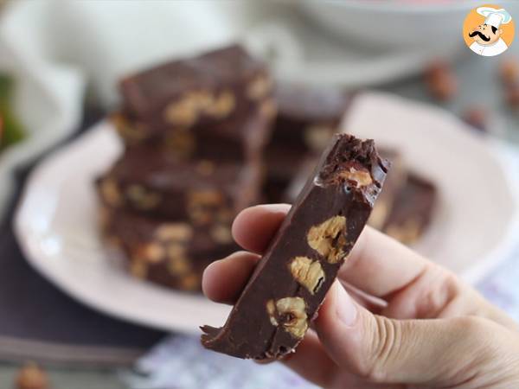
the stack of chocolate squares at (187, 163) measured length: 4 inches
